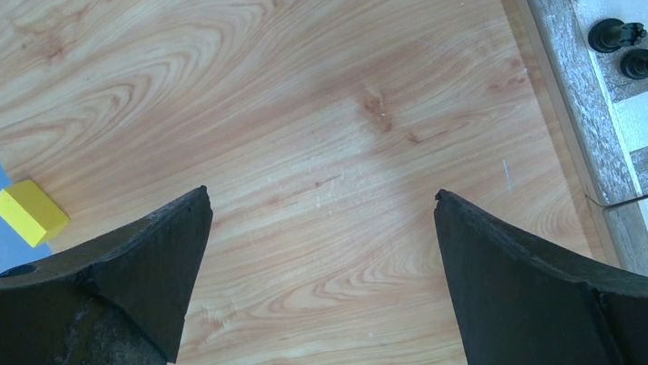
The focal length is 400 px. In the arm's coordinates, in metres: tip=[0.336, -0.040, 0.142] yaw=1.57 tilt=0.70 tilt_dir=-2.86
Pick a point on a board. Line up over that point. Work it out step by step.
Board: at (632, 119)
Spot straight below the gripper: (364, 137)
Error right in the image ≈ 0.150 m
Error up in the image ≈ 0.022 m
Image right, in the arm's axes = (cos(yaw), sin(yaw)) = (cos(1.57), sin(1.57)) = (0.001, 1.000)
Image up, in the arm's axes = (-sin(yaw), cos(yaw)) = (-1.000, 0.001)
Move = error right × image right + error up × image up = 0.150 × (0.001, 1.000) + 0.022 × (-1.000, 0.001) = (-0.022, 0.150) m
Goal = tip + move = (0.336, -0.040) + (-0.022, 0.150) = (0.314, 0.110) m
Length of the move = √((-0.022)² + 0.150²) = 0.152 m
Already lined up (within 0.02 m)? 0.152 ≥ 0.02, so no
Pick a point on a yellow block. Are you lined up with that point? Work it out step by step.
Yellow block: at (22, 203)
Spot straight below the gripper: (364, 137)
Error right in the image ≈ -0.276 m
Error up in the image ≈ -0.066 m
Image right, in the arm's axes = (cos(yaw), sin(yaw)) = (cos(1.57), sin(1.57)) = (0.001, 1.000)
Image up, in the arm's axes = (-sin(yaw), cos(yaw)) = (-1.000, 0.001)
Move = error right × image right + error up × image up = -0.276 × (0.001, 1.000) + (-0.066) × (-1.000, 0.001) = (0.066, -0.276) m
Goal = tip + move = (0.336, -0.040) + (0.066, -0.276) = (0.402, -0.316) m
Length of the move = √(0.066² + (-0.276)²) = 0.284 m
Lined up (within 0.02 m)? 0.284 ≥ 0.02, so no
